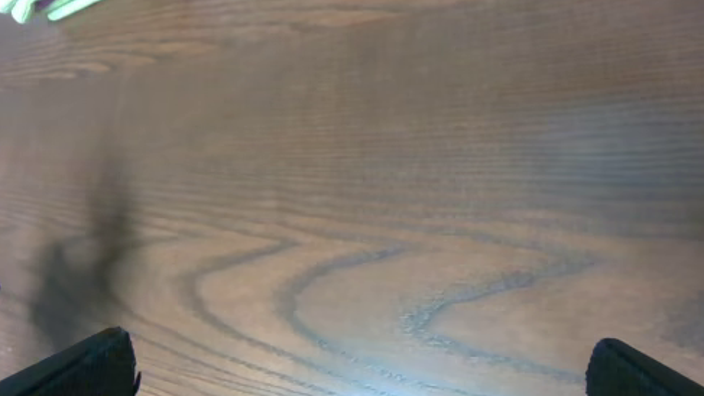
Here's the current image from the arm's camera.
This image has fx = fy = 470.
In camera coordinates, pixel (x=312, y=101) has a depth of 14.5 in.
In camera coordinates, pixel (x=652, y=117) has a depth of 10.0 in.
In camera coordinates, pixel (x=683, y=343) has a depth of 8.6 in.
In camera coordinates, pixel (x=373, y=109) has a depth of 13.4 in.
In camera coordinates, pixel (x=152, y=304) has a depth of 15.0 in.
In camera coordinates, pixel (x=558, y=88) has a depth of 11.1 in.
